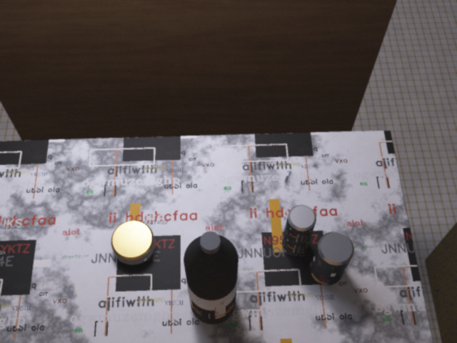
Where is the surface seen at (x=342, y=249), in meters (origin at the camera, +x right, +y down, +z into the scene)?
(0.207, 0.142, 1.086)

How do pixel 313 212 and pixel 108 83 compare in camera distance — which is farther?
pixel 108 83

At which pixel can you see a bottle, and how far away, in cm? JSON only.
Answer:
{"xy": [211, 277], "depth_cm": 92.7}

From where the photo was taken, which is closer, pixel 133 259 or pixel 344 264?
pixel 344 264

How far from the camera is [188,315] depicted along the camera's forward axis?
3.767 feet

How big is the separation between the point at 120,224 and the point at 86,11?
1.572ft

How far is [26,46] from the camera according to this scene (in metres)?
1.400

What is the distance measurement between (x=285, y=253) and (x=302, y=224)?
135 mm

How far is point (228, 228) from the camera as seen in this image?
4.058 ft

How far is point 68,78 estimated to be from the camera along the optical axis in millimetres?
1510

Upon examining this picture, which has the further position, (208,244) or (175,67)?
(175,67)

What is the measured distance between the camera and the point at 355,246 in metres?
1.220

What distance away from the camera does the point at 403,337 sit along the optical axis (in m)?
1.131

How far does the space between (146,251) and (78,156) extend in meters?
0.292

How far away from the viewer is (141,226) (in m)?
1.199

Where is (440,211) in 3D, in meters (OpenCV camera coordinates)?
(0.800, 0.152, 2.251)

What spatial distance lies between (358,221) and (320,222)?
79mm

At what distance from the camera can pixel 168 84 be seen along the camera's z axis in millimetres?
1549
